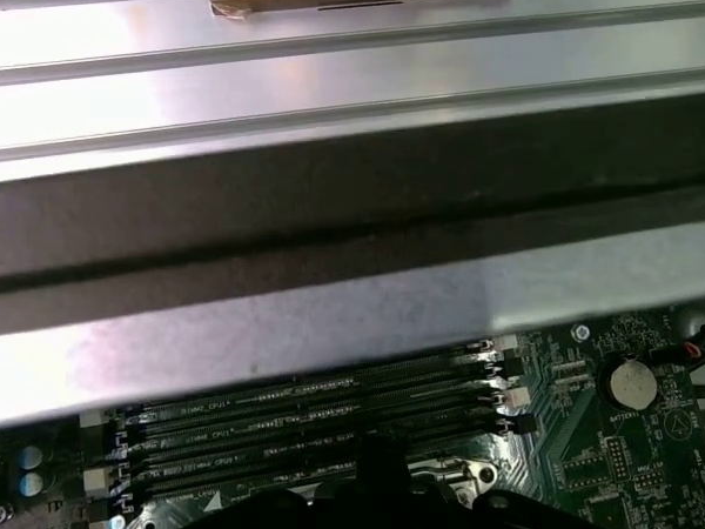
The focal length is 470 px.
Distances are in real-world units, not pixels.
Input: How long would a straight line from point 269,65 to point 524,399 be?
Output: Roughly 188 mm.
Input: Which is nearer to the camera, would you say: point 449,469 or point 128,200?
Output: Point 128,200.
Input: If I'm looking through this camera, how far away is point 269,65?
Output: Roughly 227 mm.
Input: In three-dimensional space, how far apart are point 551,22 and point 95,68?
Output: Roughly 229 mm.
